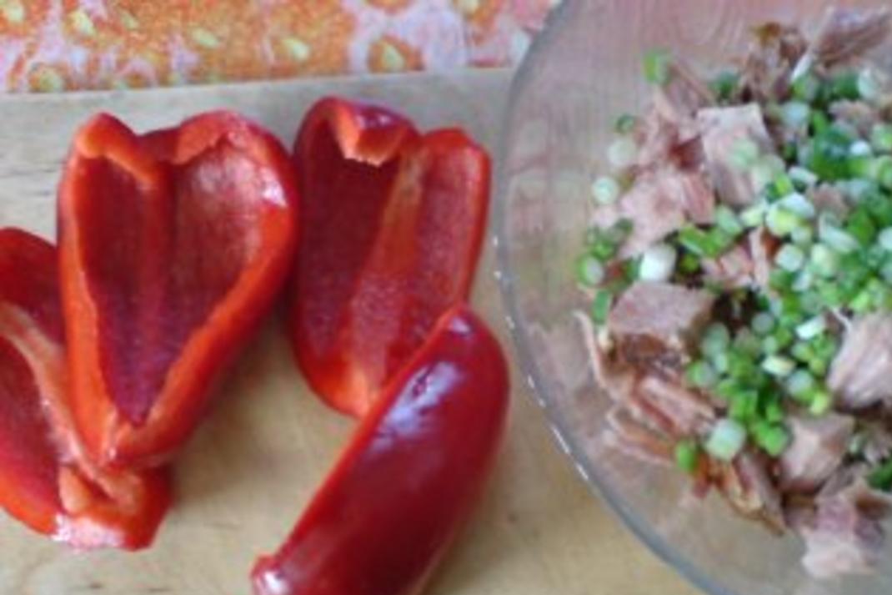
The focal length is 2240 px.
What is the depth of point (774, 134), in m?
0.556
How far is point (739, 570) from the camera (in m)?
0.560
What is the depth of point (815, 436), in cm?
53.2
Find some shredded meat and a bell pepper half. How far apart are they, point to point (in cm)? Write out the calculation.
Shredded meat: pixel (884, 356), depth ≈ 53.2 cm
Bell pepper half: pixel (167, 270), depth ≈ 58.4 cm
Gap across the image ≈ 17.9 cm
Depth gap = 58.4 − 53.2 = 5.2 cm
Straight-line distance = √(gap across the image² + depth gap²) = √(17.9² + 5.2²) = 18.6 cm
